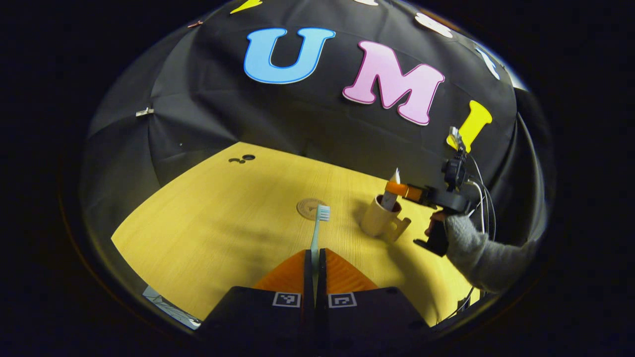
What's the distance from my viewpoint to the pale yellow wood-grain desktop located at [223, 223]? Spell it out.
Thirty-one centimetres.
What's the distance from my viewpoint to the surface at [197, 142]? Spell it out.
Fifty-eight centimetres.
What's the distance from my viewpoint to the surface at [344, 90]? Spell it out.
Forty-six centimetres.
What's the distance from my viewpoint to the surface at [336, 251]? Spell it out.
Thirty-two centimetres.
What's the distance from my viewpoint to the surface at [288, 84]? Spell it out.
Forty-six centimetres.
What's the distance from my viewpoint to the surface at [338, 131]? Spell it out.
Fifty-nine centimetres.
